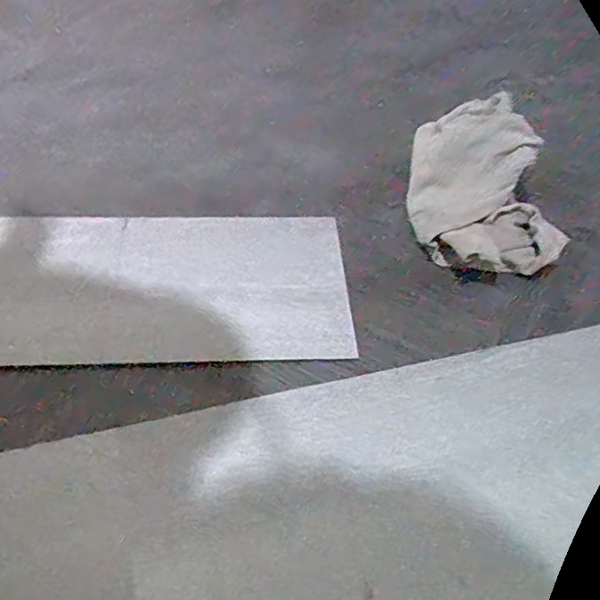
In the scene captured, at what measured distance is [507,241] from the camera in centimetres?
48.3

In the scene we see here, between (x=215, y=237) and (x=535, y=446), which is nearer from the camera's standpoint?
(x=535, y=446)

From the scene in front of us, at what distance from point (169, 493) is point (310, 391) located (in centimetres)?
11.4

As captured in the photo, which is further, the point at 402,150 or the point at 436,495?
the point at 402,150

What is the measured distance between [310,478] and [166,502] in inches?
3.54

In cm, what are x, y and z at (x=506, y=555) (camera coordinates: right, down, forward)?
(12.2, 15.0, 34.8)

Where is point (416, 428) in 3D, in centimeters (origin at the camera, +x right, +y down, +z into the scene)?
(7.9, 8.7, 40.1)

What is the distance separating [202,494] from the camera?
1.196ft

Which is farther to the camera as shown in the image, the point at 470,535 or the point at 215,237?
the point at 215,237

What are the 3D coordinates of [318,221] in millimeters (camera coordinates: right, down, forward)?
(16, -69, 516)

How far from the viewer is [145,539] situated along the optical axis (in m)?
0.345

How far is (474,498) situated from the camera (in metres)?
0.372

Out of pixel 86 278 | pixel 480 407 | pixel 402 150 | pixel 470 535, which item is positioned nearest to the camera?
pixel 470 535

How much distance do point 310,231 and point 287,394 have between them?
6.34 inches

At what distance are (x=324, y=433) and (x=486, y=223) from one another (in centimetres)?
22.2

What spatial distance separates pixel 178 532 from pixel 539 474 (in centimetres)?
22.9

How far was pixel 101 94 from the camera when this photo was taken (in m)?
0.661

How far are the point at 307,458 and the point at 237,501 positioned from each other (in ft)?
0.171

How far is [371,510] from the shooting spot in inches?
14.47

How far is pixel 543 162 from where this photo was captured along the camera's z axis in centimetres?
48.4

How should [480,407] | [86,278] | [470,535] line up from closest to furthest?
[470,535] < [480,407] < [86,278]

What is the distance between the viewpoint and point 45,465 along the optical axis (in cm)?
36.6

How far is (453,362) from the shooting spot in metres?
0.433
